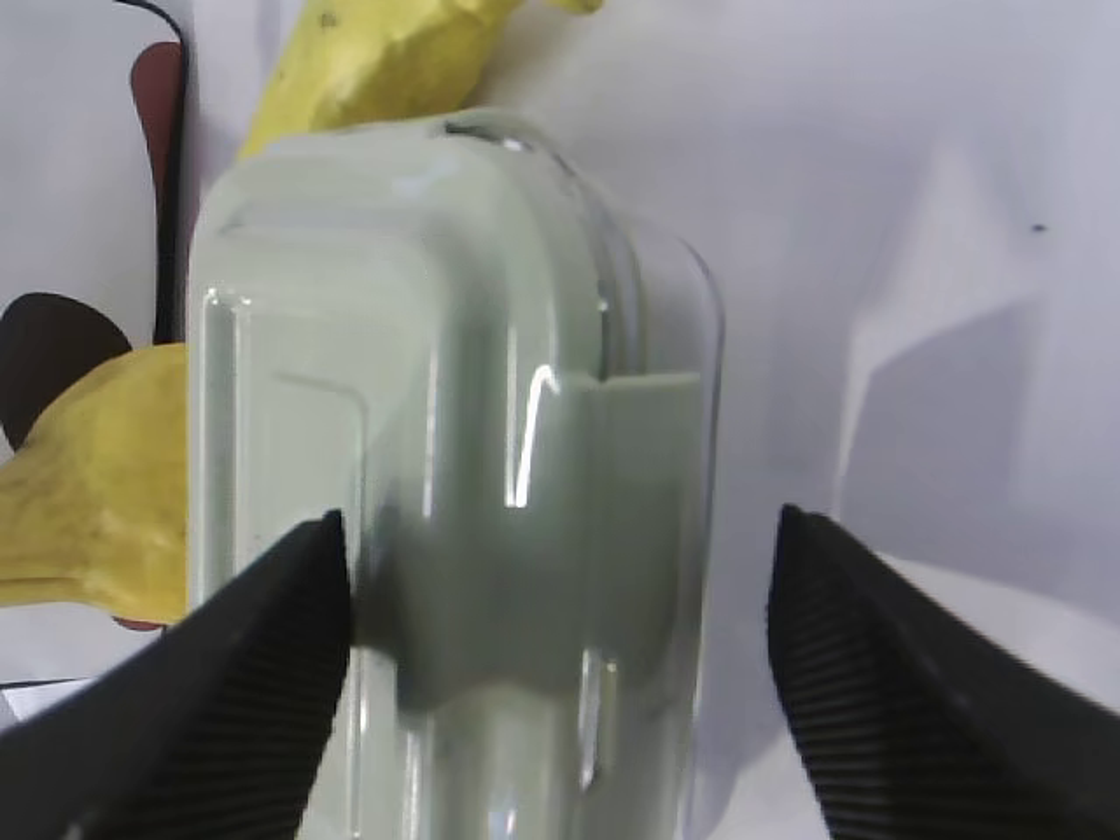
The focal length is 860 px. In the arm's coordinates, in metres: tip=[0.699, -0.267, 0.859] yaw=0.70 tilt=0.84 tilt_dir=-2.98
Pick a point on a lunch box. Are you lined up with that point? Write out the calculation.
Lunch box: at (455, 440)
Where the gripper would land, going straight down: (556, 568)
Gap right in the picture ≈ 0.004 m
Gap up in the picture ≈ 0.020 m
Picture right, in the arm's axes = (cos(yaw), sin(yaw)) = (cos(0.70), sin(0.70)) = (0.765, 0.644)
Picture up, in the arm's axes = (-sin(yaw), cos(yaw)) = (-0.644, 0.765)
Move = gap right × picture right + gap up × picture up = 0.004 × (0.765, 0.644) + 0.020 × (-0.644, 0.765) = (-0.010, 0.018) m
Goal = tip + move = (0.699, -0.267) + (-0.010, 0.018) = (0.689, -0.249) m
Distance to move = √((-0.010)² + 0.018²) = 0.021 m
Lined up (within 0.02 m)? 0.021 ≥ 0.02, so no
